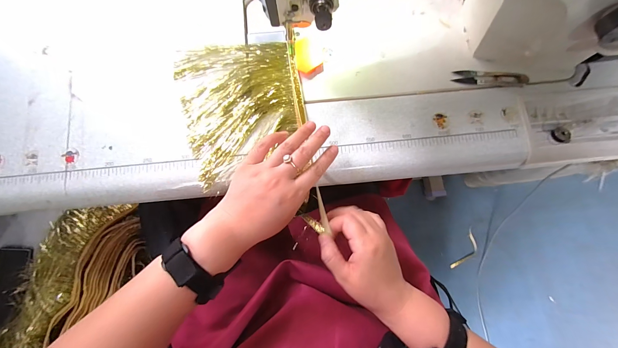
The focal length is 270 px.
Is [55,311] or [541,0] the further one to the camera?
[55,311]

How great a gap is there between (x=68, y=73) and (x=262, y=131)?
287 millimetres

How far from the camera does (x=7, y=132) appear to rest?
36.0 cm

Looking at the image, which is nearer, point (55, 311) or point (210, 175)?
point (210, 175)

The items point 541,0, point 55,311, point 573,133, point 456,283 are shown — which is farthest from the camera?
point 456,283

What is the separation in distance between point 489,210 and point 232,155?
105.0 cm

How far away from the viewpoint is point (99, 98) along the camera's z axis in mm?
370

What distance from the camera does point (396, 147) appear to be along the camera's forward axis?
0.36 metres

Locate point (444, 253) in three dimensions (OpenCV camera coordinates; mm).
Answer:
(512, 302, 1006)

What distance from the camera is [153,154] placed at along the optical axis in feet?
1.17

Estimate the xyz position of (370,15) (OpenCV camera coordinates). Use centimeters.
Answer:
(9.5, -24.4, 41.1)

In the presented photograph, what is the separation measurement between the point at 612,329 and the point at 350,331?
1.26 meters

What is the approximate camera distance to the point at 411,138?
0.37 metres

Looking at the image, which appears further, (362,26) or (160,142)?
(362,26)

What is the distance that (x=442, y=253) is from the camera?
100.8cm

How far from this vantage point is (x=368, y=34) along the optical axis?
1.323ft

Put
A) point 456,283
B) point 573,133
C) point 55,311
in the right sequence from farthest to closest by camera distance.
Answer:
point 456,283 > point 55,311 > point 573,133

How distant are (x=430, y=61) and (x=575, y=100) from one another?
0.22 metres

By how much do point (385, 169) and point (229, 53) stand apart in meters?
0.28

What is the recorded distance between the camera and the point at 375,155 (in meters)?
0.36

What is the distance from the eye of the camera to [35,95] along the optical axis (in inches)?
14.60

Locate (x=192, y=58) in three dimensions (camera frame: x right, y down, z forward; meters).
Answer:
(-0.169, -0.168, 0.386)

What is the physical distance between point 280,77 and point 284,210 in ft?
0.66
